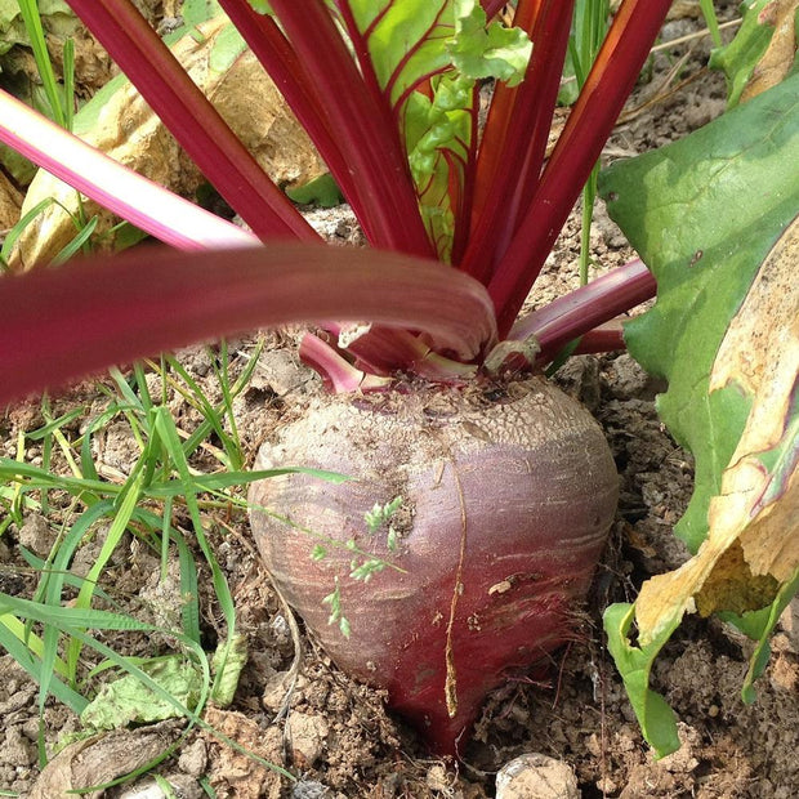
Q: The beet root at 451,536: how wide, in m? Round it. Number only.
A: 0.09
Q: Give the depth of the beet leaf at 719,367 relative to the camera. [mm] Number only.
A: 334
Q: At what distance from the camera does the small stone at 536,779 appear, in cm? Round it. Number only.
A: 37
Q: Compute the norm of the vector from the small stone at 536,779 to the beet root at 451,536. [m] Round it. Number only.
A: 0.07
